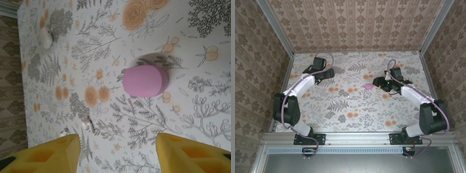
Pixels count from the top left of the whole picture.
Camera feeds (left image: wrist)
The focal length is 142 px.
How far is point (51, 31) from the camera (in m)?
0.40
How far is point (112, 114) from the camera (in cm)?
25.0
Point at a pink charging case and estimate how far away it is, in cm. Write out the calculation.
Position in the image: (145, 81)
Opposite edges: (122, 81), (168, 81)
Size in the image = 168 − 122 = 46 px
Real size ≈ 6.1 cm
Depth = focal length × real size ÷ size in the image = 142 × 6.1 ÷ 46 = 18.8 cm
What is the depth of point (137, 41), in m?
0.21
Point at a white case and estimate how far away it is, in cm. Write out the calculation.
Position in the image: (46, 37)
Opposite edges: (43, 27), (48, 47)
Size in the image = √((48 − 43)² + (47 − 27)²) = 21 px
Real size ≈ 5.7 cm
Depth = focal length × real size ÷ size in the image = 142 × 5.7 ÷ 21 = 38.5 cm
